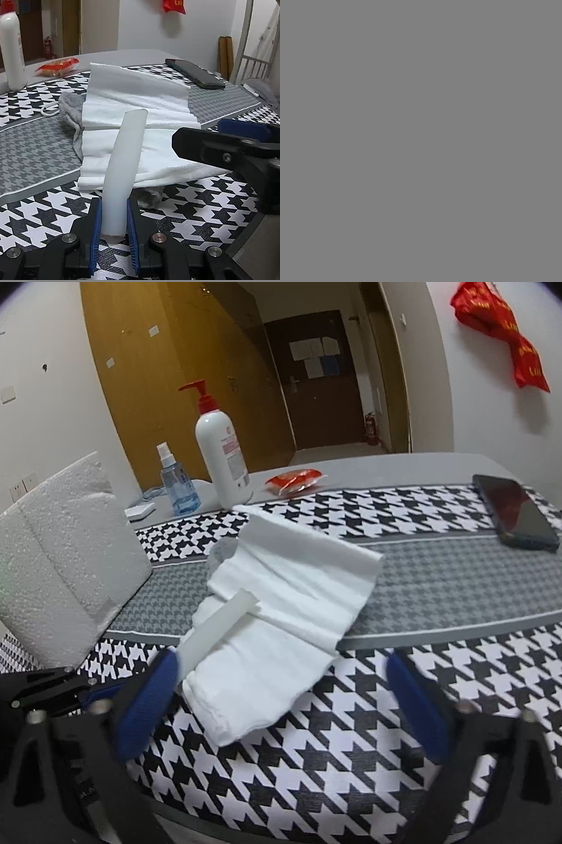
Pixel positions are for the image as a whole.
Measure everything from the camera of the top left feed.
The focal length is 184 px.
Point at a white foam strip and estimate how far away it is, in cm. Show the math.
Pixel: (126, 156)
Opposite edges: (106, 171), (135, 176)
Span in the image = √((135 - 106)² + (176 - 171)²) = 29 px
Actual span ≈ 2.1 cm
Depth = focal length · actual span / span in the image = 184 · 2.1 / 29 = 13.3 cm
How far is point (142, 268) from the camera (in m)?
0.06
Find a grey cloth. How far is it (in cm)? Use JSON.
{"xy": [69, 110], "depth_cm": 17.9}
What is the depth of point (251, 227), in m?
0.12
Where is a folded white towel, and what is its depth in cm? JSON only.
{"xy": [166, 147], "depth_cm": 15.6}
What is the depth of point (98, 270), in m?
0.10
